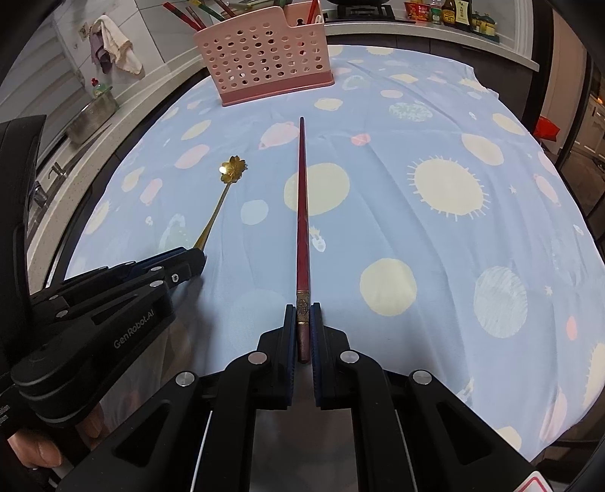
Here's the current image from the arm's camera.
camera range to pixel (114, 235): 21.2 centimeters.
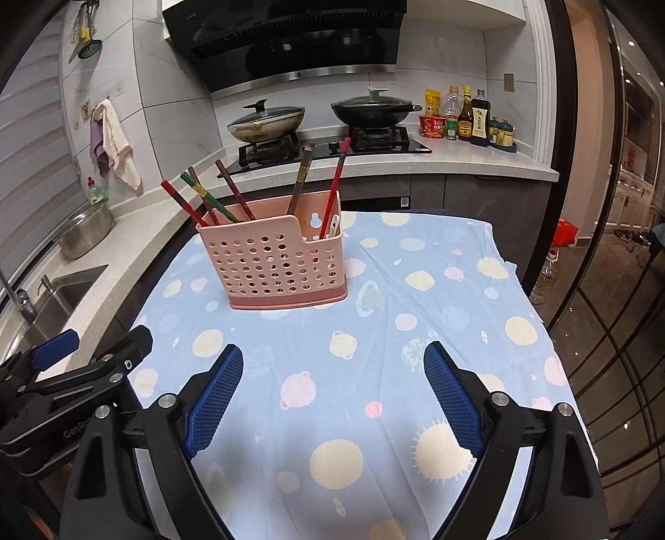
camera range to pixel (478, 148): 85.4 centimeters.
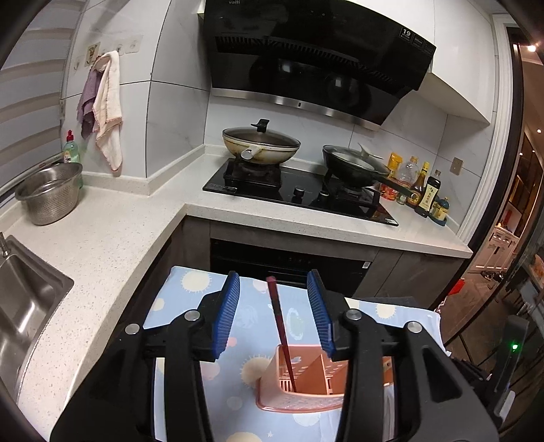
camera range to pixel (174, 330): 6.6 centimeters.
